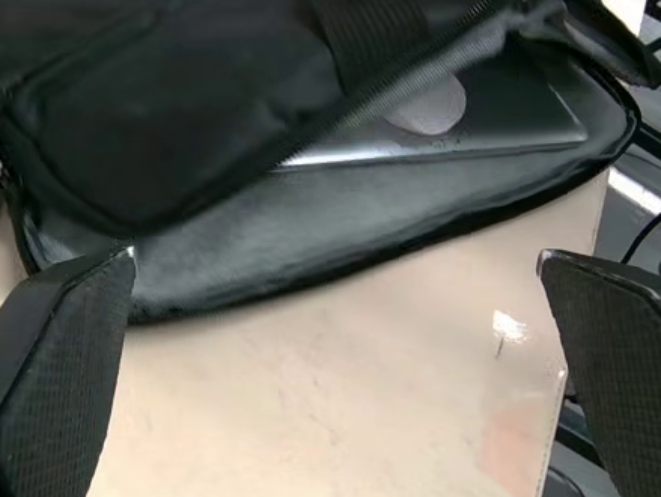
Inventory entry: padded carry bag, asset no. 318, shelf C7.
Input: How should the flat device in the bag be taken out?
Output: Hold the bag's flap open and slide the device out gently, keeping it clear of the zipper.
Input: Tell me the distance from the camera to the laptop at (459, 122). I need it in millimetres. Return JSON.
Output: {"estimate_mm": 323}
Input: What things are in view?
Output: Black open bag, flat dark device, pale tabletop, gripper fingers
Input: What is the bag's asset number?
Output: Asset no. 318
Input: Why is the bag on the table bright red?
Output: The bag isn't red; it's black.
